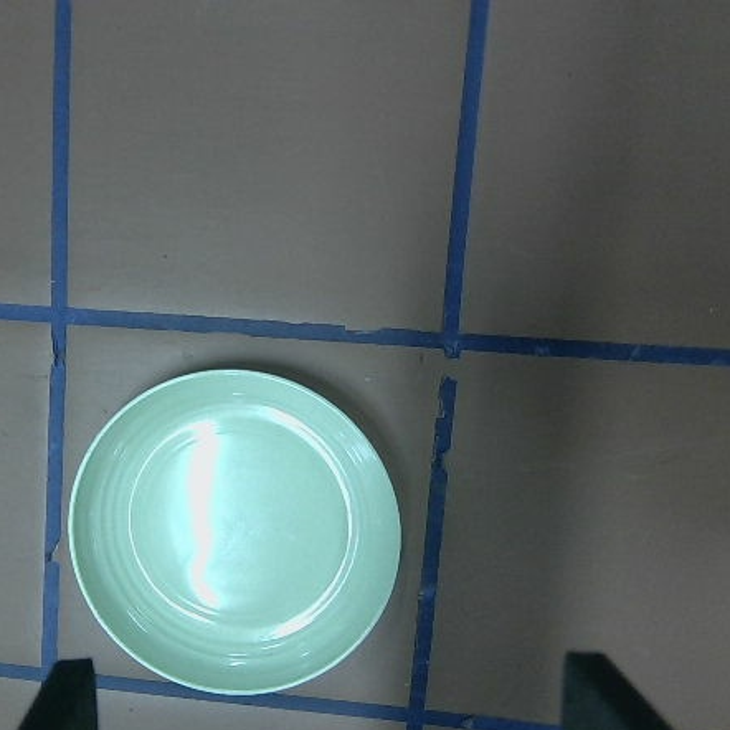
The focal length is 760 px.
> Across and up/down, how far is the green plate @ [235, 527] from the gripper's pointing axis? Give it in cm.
Left 3.1 cm, down 5.8 cm
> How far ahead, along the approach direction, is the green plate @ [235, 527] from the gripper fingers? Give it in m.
0.319 m
